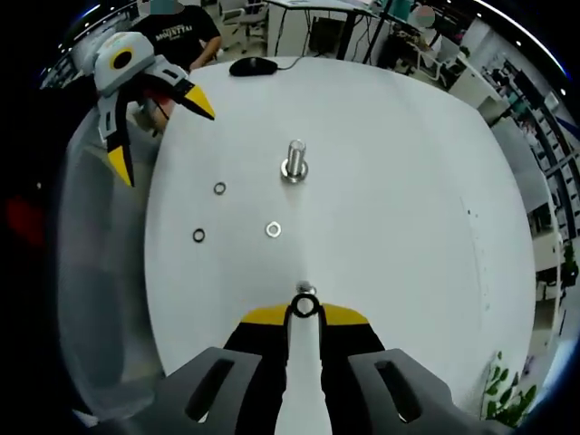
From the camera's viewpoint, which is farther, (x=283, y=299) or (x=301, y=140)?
(x=301, y=140)

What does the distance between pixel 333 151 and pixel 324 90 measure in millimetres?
172

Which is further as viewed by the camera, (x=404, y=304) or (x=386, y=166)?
(x=386, y=166)

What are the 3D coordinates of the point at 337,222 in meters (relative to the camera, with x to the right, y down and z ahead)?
(0.053, 0.001, 0.244)

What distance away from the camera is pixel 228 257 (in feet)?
0.72

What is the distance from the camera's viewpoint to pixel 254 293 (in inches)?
8.25

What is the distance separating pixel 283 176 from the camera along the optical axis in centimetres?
25.6

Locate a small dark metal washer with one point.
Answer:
(304, 306)

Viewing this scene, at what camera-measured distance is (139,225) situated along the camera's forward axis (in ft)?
0.72

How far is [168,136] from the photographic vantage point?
26.6 cm

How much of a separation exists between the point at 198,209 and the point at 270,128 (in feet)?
0.55

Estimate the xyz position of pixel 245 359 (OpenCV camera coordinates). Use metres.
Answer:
(-0.018, 0.047, 0.052)

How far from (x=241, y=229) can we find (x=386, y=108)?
38.1cm

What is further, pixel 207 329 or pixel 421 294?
pixel 421 294

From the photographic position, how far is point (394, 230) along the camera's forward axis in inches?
9.80

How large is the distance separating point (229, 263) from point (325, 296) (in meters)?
0.12

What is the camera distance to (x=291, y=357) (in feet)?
0.62

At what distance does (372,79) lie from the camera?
1.209 feet
